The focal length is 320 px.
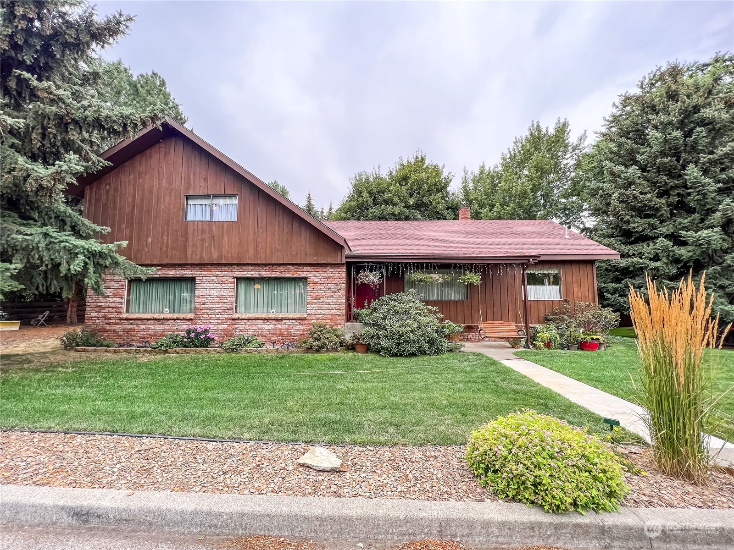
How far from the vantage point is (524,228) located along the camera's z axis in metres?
13.5

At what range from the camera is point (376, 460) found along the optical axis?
2.78m

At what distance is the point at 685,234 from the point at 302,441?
1470cm

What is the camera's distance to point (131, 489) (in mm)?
2342

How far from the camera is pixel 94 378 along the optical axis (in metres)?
5.62

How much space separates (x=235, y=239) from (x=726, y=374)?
11.4 meters

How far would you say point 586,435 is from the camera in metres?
2.62

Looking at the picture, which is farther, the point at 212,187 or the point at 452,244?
the point at 452,244

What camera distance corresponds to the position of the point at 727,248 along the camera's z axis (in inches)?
441

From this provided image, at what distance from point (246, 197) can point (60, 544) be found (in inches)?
324

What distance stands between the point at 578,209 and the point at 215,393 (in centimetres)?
2489

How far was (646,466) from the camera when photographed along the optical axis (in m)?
2.69

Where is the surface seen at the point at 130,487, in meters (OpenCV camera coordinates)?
(-1.74, 1.57, 2.38)

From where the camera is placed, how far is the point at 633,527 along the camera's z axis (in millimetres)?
2037

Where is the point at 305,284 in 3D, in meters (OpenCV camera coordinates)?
(-1.76, 0.28, 9.18)

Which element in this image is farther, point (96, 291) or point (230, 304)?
point (230, 304)

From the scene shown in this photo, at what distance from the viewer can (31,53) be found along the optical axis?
236 inches

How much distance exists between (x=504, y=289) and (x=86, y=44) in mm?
12263

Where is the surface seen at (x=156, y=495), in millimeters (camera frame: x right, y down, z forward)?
(-1473, 1544, 2248)

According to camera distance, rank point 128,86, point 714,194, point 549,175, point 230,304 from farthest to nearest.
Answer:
point 549,175 → point 128,86 → point 714,194 → point 230,304

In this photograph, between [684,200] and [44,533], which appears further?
[684,200]

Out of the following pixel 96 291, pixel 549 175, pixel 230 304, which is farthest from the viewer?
pixel 549 175

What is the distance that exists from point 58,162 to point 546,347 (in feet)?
38.8
